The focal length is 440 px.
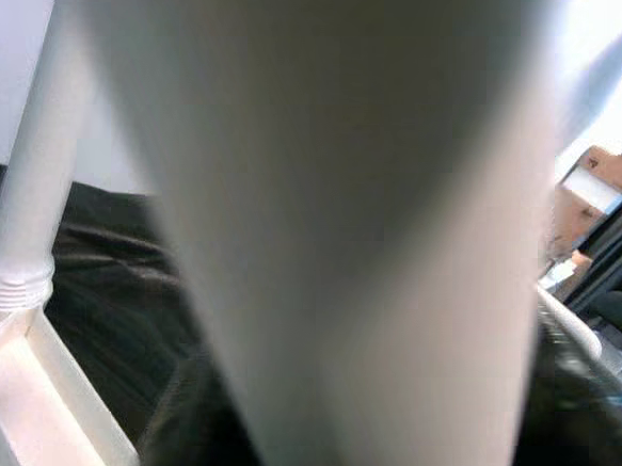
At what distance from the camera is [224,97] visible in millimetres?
51

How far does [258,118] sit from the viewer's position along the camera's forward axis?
0.149 ft

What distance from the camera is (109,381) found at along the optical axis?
0.35m

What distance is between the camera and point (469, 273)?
51 mm

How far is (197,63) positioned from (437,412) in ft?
0.25

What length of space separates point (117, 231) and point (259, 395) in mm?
505

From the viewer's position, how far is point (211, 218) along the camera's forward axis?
0.09 meters

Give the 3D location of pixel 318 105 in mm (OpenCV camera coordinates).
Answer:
(1, -13, 42)

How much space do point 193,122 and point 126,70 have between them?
1.7 centimetres

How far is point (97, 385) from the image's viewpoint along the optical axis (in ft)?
1.14

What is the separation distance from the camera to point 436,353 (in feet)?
0.18

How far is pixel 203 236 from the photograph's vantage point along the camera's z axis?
0.08 m

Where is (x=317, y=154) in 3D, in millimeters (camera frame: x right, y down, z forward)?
(1, -8, 44)

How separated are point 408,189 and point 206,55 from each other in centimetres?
3.7

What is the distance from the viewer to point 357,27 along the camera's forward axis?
0.04 m

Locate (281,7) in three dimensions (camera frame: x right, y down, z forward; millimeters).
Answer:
(-3, -22, 41)
